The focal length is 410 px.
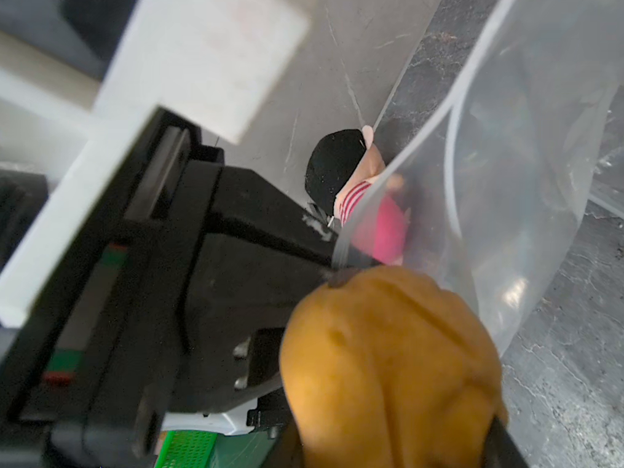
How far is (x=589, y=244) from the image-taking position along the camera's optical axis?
0.287 metres

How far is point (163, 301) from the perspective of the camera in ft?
0.346

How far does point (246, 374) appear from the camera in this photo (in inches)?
5.12

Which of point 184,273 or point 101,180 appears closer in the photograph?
point 101,180

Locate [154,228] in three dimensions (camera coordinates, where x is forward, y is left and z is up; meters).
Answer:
(0.115, 0.038, 0.002)

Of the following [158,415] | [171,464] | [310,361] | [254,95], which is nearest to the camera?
[254,95]

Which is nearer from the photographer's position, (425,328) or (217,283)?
(425,328)

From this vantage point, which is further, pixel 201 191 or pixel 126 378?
pixel 201 191

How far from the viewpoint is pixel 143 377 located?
97mm

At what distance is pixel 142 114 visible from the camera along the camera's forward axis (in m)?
0.066

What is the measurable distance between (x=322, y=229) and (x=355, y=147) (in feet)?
1.310

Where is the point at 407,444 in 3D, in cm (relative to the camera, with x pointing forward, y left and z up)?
(7.9, -1.8, -3.6)

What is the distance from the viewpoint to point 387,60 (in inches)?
24.13

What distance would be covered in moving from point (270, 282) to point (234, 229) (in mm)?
18

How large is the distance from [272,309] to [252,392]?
0.122ft

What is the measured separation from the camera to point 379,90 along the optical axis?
2.087ft

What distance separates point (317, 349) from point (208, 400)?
62 mm

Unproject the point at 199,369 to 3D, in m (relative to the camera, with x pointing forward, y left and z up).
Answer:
(0.121, 0.028, -0.032)

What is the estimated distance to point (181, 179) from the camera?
12.5 cm

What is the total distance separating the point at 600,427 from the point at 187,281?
0.994ft

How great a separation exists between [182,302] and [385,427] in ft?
0.183

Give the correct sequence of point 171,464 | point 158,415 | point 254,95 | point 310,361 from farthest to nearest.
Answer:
point 171,464 > point 158,415 > point 310,361 > point 254,95

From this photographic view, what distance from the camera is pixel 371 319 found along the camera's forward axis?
0.085 metres
